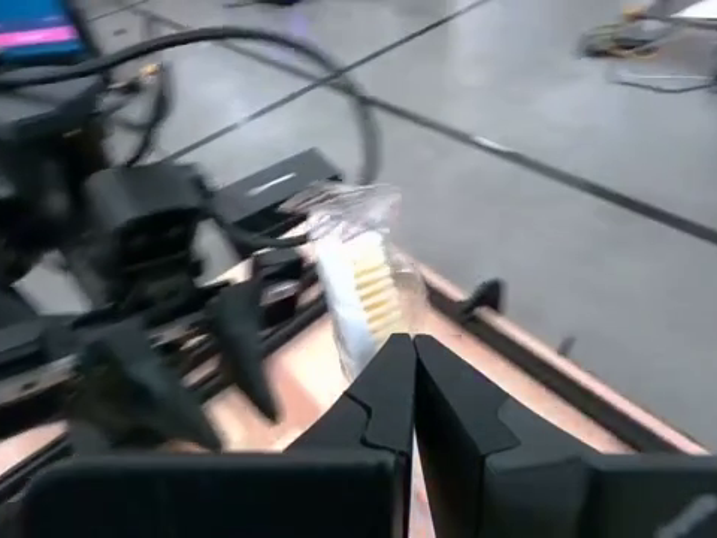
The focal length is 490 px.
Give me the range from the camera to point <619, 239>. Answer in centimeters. The range from the camera to point <619, 239> is 188.2 centimeters.
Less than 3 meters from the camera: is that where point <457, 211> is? yes
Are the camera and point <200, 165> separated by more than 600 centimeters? no
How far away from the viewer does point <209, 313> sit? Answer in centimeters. The range from the camera to point <209, 313> is 26.7 centimeters.
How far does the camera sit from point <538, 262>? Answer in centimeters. The depth of point <538, 262> is 186.7 centimeters.
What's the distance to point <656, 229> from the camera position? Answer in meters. From the viewpoint of this photo, point <656, 229> is 1.887 meters away.
